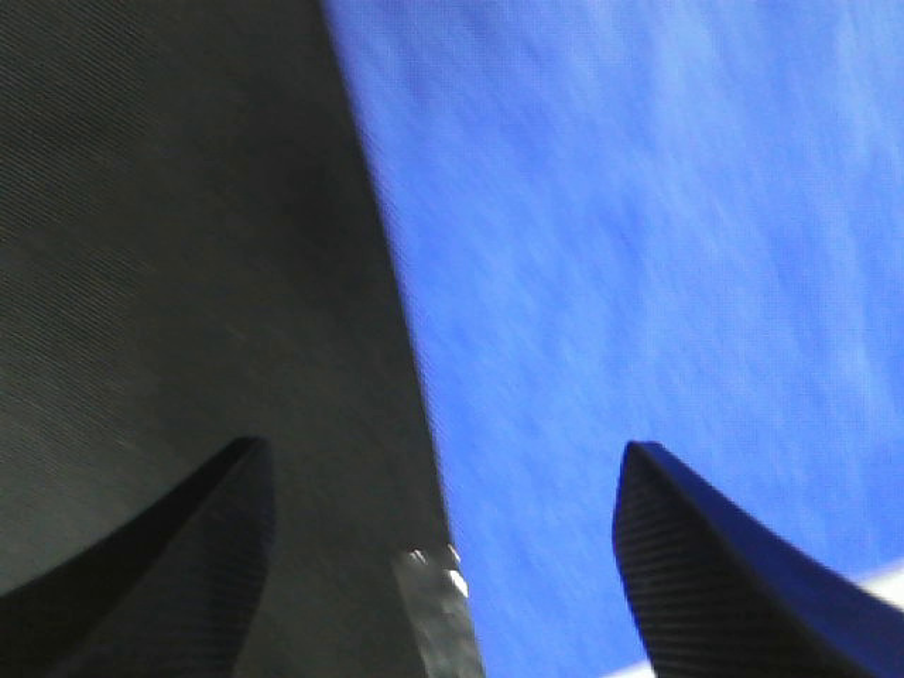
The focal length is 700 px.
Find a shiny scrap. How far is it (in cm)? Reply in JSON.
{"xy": [431, 609], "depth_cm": 32.1}
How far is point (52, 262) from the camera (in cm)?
26.4
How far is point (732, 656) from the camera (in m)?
0.080
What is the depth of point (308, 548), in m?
0.307
